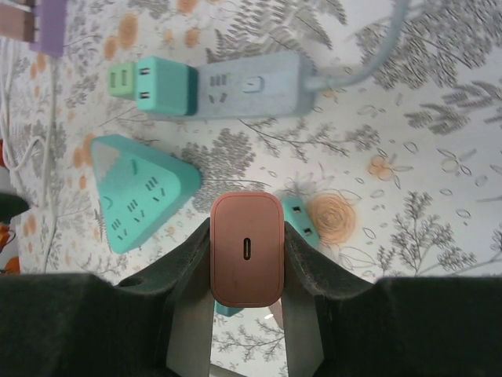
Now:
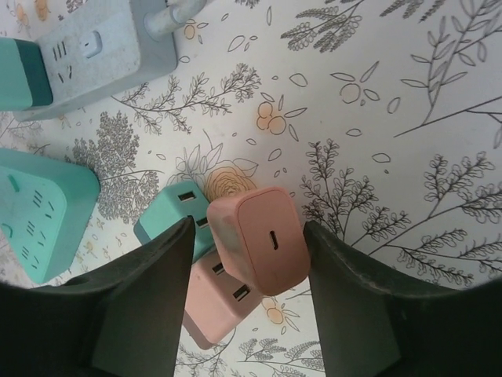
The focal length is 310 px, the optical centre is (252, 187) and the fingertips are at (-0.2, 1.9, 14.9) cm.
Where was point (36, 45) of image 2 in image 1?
[196, 70]
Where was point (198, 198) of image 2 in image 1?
[303, 212]
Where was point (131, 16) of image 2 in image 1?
[297, 76]
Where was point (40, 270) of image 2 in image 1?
[124, 242]
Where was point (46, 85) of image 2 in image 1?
[195, 100]
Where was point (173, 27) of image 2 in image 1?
[324, 89]
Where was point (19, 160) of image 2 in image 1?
[137, 149]
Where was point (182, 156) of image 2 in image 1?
[293, 178]
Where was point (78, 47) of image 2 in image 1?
[240, 83]
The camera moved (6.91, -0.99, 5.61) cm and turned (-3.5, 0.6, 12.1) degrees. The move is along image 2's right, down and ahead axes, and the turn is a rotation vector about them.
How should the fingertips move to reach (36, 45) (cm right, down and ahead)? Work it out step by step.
In image 1: (196, 70)
Lens distortion: small
Without the rotation = (196, 70) rotated by (3.5, -0.6, -12.1) degrees = (165, 63)
Shift in x = 165 - 36 = 129 px
Pixels from centre = 165 - 252 = -87 px
Depth = (focal length * move right - pixels from centre * move ahead) / shift = (310 * 6.91 - (-87) * 5.61) / 129 = (2142.1 - (-488.07)) / 129 = 2630.17 / 129 = 20.4 cm
Right of the camera ~ -14.4 cm
Down from the camera ~ -9.5 cm
From the fingertips = (right, down, depth) - fingertips = (-14.4, -9.5, 20.4) - (-0.2, 1.9, 14.9) = (-14.2, -11.4, 5.5) cm
Between the fingers? no
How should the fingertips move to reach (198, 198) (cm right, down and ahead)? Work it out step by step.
In image 1: (303, 212)
Lens distortion: small
Without the rotation = (303, 212) rotated by (3.5, -0.6, -12.1) degrees = (302, 182)
Shift in x = 302 - 198 = 104 px
Pixels from centre = 302 - 252 = 50 px
Depth = (focal length * move right - pixels from centre * move ahead) / shift = (310 * 6.91 - 50 * 5.61) / 104 = (2142.1 - 280.5) / 104 = 1861.6 / 104 = 17.9 cm
Right of the camera = (x - centre x) * depth / focal length = (198 - 252) * 17.9 / 310 = -3.1 cm
Down from the camera = (y - centre y) * depth / focal length = (198 - 187) * 17.9 / 310 = 0.6 cm
From the fingertips = (right, down, depth) - fingertips = (-3.1, 0.6, 17.9) - (-0.2, 1.9, 14.9) = (-2.9, -1.3, 3.0) cm
Between the fingers? no
